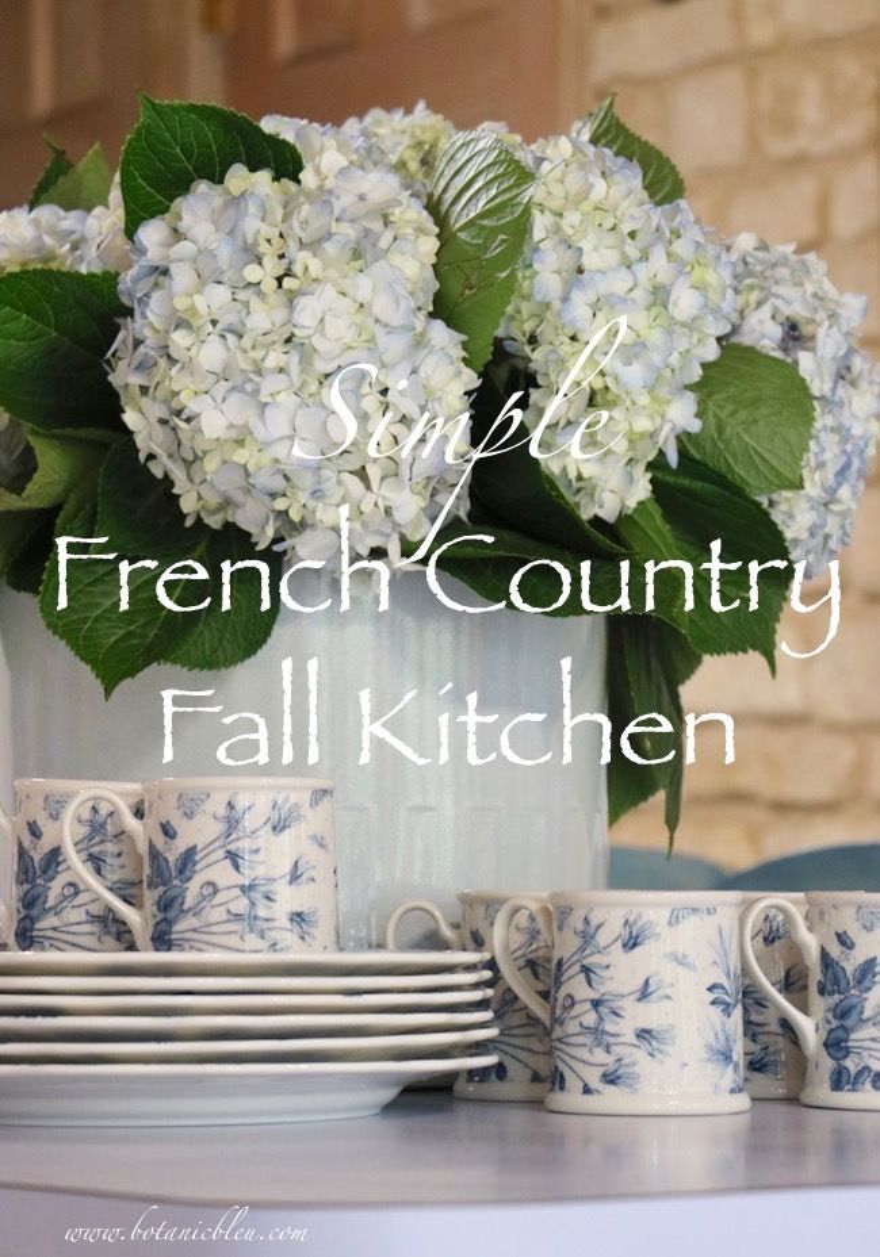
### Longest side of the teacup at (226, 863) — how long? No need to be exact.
12cm

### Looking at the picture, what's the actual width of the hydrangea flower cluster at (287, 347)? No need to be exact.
15cm

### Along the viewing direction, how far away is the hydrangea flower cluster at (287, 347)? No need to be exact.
132cm

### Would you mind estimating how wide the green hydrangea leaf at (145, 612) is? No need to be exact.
11cm

